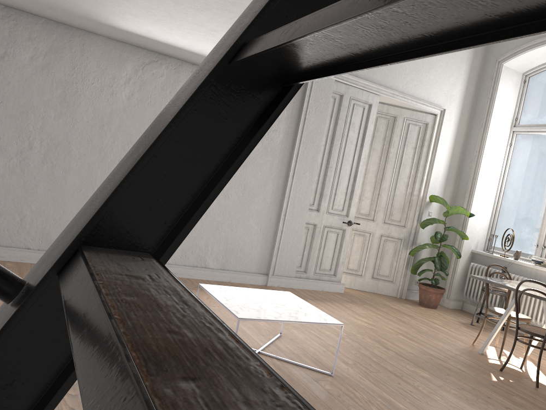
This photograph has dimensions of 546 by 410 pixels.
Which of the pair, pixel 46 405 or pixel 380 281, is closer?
pixel 46 405

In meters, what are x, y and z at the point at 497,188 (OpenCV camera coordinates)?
(3.48, -0.26, 7.51)

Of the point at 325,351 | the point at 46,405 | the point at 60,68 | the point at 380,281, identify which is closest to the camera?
the point at 46,405

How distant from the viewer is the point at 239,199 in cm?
603

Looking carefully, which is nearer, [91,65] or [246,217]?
[91,65]

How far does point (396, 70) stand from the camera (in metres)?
6.85

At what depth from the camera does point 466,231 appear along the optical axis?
7.34m

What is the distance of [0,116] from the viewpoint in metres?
4.81

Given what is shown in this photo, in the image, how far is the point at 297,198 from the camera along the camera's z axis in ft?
21.0

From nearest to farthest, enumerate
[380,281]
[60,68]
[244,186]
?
[60,68] → [244,186] → [380,281]

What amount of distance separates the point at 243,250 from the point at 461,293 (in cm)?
361

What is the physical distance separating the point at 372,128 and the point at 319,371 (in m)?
4.10

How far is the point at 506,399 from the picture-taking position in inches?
149

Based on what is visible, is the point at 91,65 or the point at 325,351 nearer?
the point at 325,351

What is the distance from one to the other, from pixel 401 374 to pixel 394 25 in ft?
13.1

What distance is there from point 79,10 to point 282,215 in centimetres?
326

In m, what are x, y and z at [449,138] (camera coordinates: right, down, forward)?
(2.69, -1.01, 7.44)

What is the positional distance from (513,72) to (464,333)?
13.4 ft

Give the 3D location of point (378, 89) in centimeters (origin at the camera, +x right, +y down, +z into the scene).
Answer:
(145, -159, 675)

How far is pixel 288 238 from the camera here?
6407 millimetres

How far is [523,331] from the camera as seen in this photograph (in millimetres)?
4459

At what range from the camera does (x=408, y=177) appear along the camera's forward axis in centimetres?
733

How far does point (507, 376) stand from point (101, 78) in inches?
196
